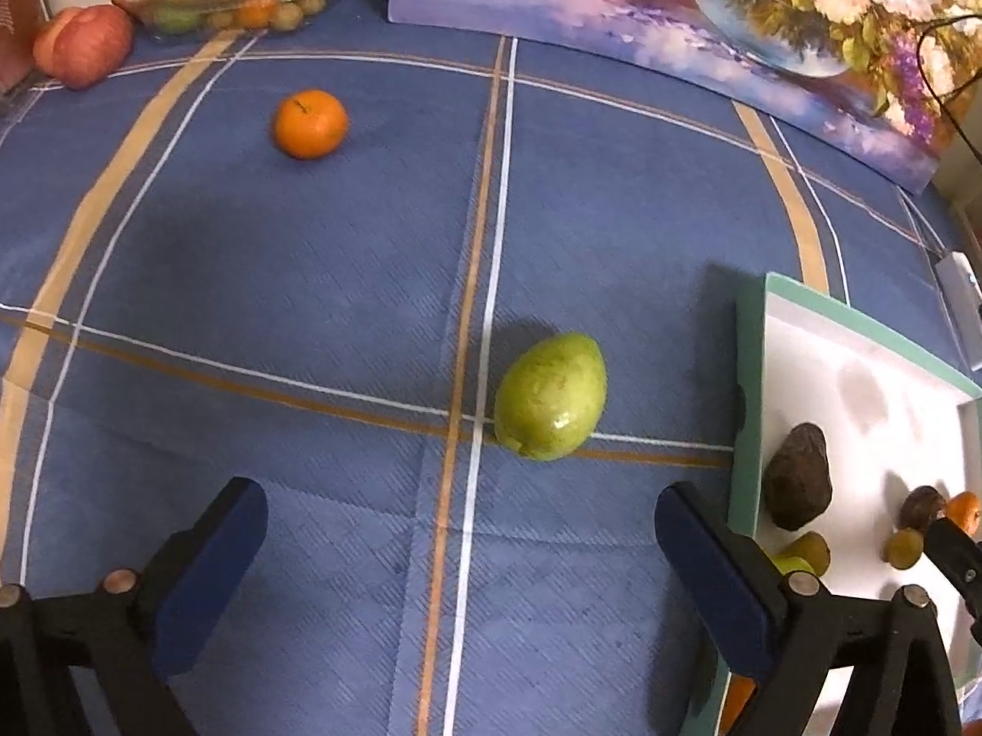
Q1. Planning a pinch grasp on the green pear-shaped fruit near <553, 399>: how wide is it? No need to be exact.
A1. 38 millimeters.

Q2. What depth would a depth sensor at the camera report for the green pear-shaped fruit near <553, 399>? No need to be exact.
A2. 154 millimeters.

